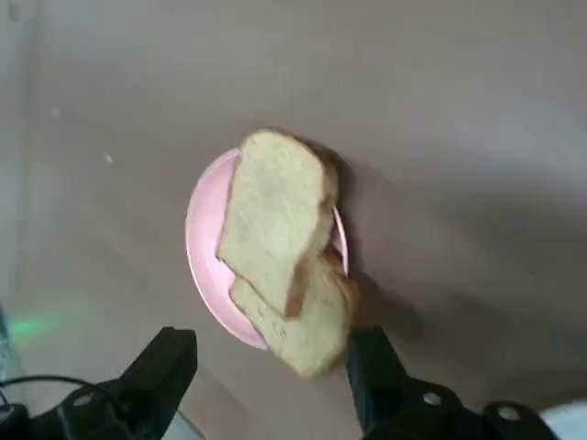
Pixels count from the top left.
Out of the surface at (79,252) and the surface at (487,54), which is closer in?
the surface at (487,54)
For this image, determine the depth of the surface at (181,267).
~45.9 centimeters
Depth of the surface at (19,321) from the viewer?
~81.6 centimeters
In the actual world, the surface at (339,164) is how far from the surface at (19,321)?
~88.9 centimeters
